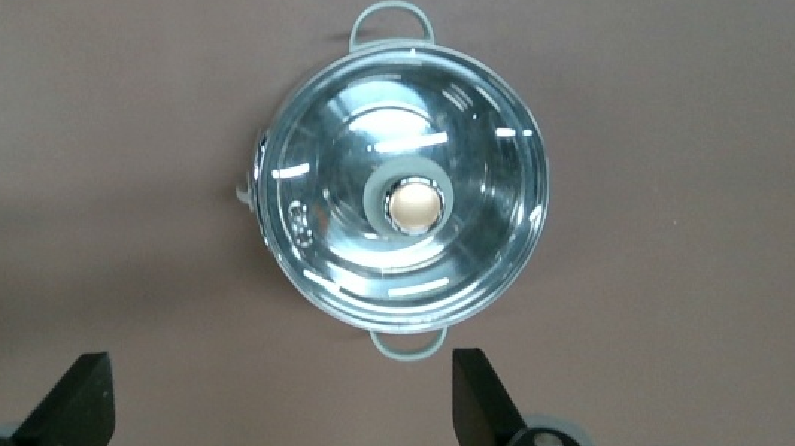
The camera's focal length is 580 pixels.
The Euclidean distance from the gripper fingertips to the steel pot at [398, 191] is 10.7 in.
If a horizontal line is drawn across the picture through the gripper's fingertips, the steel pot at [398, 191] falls above it.
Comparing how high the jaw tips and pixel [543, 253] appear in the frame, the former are lower.
